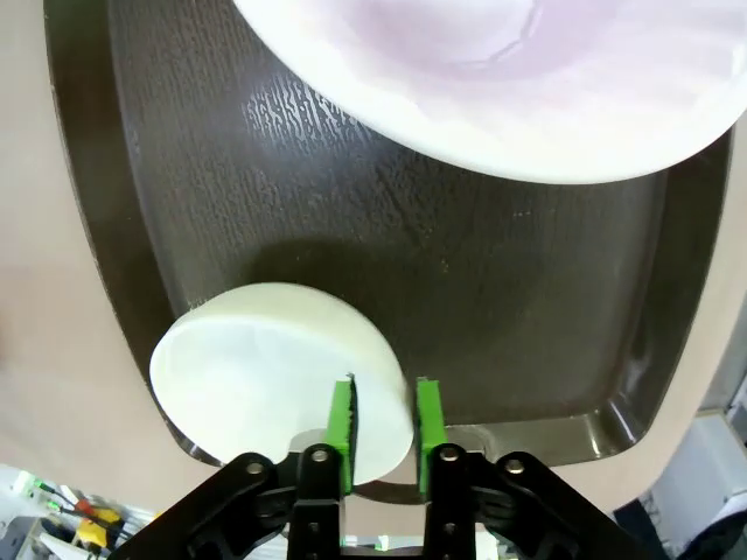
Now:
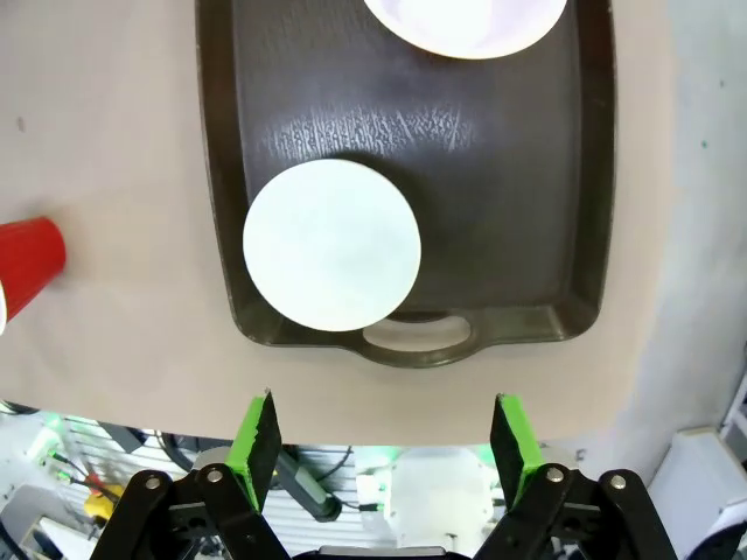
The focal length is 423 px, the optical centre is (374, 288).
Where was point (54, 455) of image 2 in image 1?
[41, 485]
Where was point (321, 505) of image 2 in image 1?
hidden
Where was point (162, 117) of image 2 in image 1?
[45, 182]
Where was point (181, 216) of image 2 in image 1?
[94, 310]
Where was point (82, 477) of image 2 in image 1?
[70, 506]
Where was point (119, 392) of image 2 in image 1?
[80, 470]
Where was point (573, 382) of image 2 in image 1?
[601, 476]
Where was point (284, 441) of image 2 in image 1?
hidden
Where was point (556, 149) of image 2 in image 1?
[628, 223]
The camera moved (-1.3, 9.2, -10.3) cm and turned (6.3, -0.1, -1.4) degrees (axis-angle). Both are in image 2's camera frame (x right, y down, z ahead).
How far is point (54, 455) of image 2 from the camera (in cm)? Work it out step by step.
In image 1: (41, 485)
Lens distortion: too large to triangulate
Estimated depth: about 62.8 cm
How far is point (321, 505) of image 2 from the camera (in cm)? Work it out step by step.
In image 1: hidden, so can't triangulate
Estimated depth: about 59.3 cm
